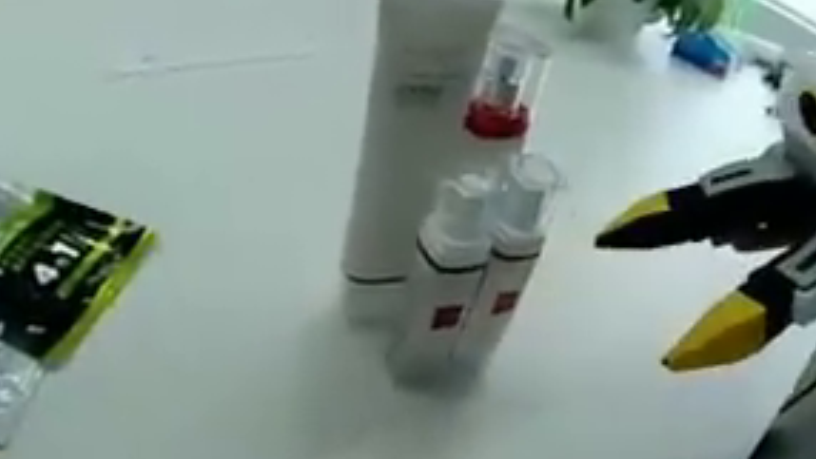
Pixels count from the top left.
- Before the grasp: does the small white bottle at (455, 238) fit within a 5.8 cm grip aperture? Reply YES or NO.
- YES
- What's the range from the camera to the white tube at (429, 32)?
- 24.8 cm
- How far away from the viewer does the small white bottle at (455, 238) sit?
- 25.8 cm
